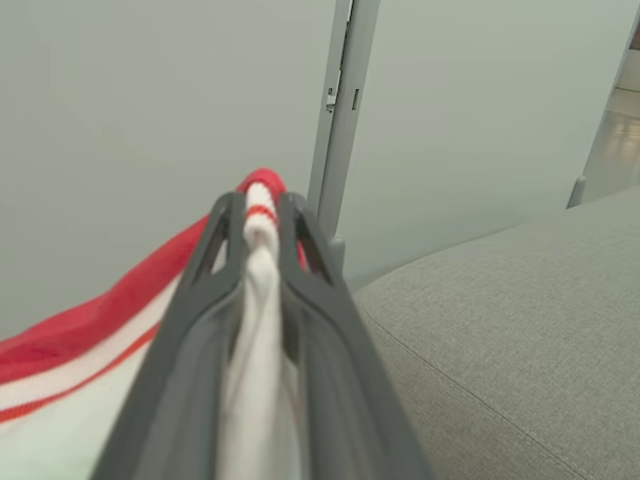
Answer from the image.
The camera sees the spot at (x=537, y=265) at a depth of 62.8 cm.
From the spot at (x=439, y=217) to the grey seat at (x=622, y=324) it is 57.7 cm.
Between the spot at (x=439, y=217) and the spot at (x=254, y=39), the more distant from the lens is the spot at (x=439, y=217).
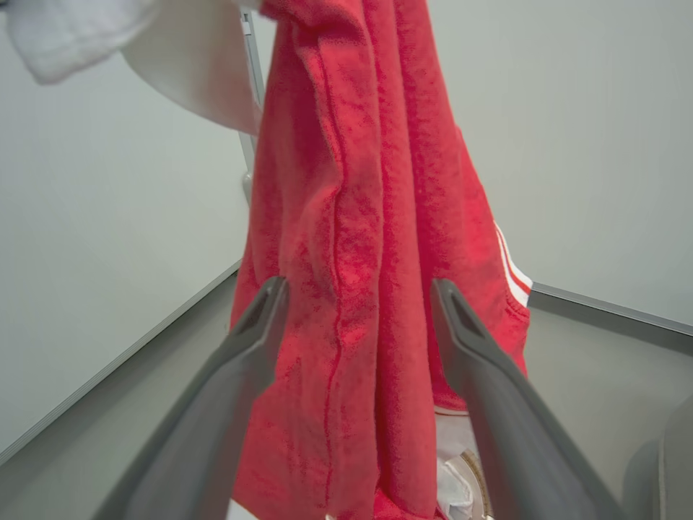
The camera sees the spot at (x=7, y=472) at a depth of 50.8 cm.
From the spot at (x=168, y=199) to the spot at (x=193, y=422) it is 59.1 cm.
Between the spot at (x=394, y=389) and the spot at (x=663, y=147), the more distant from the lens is the spot at (x=663, y=147).
